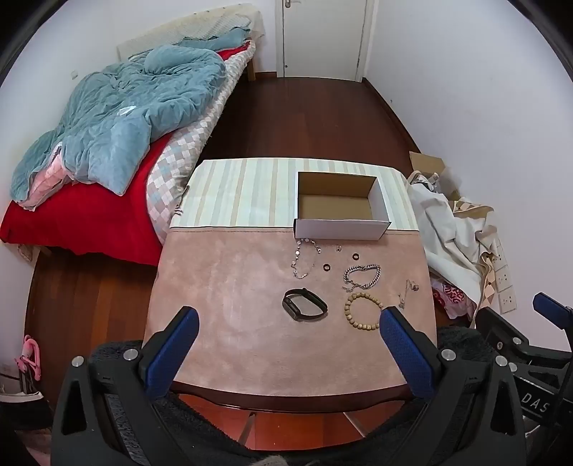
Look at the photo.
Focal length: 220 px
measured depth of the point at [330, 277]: 40.6 cm
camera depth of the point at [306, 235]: 43.5 cm
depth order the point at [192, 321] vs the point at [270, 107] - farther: The point at [270, 107]
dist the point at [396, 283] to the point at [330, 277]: 13.9 cm
